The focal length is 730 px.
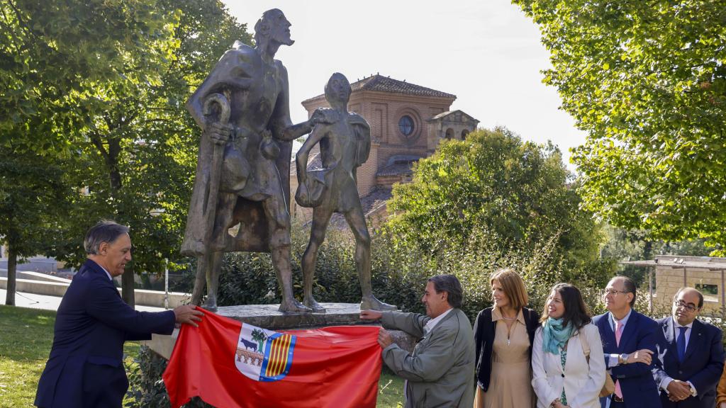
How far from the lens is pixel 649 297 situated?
1381cm

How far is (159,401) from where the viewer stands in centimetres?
625

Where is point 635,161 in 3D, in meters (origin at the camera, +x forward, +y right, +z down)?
(18.09, 6.79, -1.05)

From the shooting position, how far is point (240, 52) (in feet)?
21.5

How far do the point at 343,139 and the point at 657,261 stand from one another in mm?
28421

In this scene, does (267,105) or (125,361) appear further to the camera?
(125,361)

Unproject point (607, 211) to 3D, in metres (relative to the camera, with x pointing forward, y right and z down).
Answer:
(19.94, 6.70, 0.20)

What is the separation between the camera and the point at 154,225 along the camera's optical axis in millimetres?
22312

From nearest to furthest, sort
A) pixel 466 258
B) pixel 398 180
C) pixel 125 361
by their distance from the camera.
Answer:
pixel 125 361 → pixel 466 258 → pixel 398 180

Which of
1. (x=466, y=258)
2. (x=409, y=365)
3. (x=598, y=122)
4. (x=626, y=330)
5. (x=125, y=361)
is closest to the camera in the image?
(x=409, y=365)

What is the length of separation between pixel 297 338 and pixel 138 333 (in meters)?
1.15

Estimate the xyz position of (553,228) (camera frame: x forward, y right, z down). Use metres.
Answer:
(35.81, 9.38, 1.21)

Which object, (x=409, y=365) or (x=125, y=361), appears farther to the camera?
(x=125, y=361)

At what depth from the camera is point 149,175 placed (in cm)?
2255

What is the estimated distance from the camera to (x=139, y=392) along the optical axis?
21.4 ft

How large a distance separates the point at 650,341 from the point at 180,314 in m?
3.66

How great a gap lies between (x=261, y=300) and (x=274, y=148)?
8.26 metres

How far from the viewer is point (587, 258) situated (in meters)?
36.2

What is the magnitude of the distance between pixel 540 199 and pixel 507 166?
238cm

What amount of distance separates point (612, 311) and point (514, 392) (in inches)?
50.2

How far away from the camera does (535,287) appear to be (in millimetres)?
13203

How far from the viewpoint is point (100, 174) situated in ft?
76.1

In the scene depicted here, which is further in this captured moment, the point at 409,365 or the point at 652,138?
the point at 652,138
